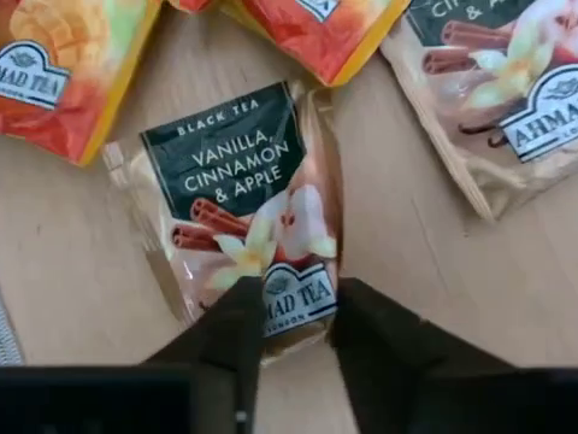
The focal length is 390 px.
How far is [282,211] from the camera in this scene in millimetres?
96

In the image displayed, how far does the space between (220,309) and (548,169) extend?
0.084 m

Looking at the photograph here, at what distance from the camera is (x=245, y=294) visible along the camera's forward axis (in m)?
0.087

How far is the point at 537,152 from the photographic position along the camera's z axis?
0.097m

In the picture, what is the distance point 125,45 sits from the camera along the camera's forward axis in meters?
0.096

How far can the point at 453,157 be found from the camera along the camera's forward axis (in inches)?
3.85

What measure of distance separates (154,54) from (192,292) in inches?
2.50

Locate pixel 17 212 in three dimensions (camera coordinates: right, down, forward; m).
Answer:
(-0.071, -0.001, 0.096)

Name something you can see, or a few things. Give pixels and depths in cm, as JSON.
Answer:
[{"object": "orange sachet", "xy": [29, 72], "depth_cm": 9.5}, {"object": "pale sachet", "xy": [246, 206], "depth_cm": 9.7}]

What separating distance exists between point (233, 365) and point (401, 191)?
64mm

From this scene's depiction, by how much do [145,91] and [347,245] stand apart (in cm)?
6.7

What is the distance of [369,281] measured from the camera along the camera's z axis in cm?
10.2

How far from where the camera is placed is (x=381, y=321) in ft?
0.248

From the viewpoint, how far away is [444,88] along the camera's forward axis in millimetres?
98

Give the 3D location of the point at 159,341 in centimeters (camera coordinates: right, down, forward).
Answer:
(-3.4, 3.3, 10.0)
